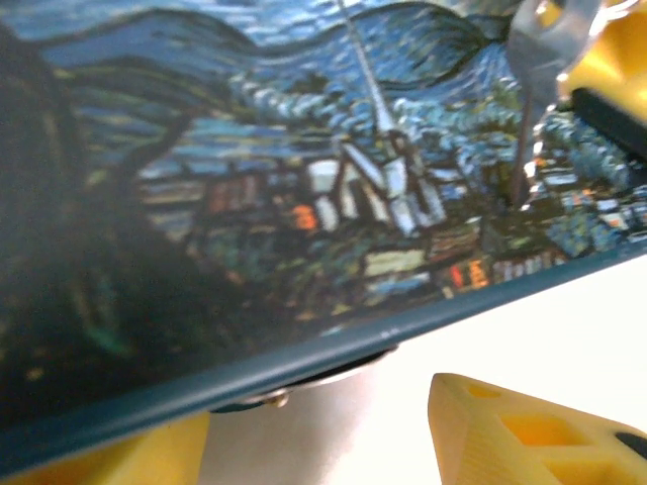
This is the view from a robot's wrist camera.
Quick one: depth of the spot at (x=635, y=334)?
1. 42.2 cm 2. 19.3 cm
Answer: 2
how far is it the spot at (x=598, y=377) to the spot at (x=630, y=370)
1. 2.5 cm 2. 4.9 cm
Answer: 1
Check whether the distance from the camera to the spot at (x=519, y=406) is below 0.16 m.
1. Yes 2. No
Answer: 1
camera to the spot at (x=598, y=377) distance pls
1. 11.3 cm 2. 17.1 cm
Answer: 2
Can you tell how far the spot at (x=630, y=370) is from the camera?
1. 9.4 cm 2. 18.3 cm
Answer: 2
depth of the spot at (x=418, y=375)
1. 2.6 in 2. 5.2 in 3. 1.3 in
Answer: 2
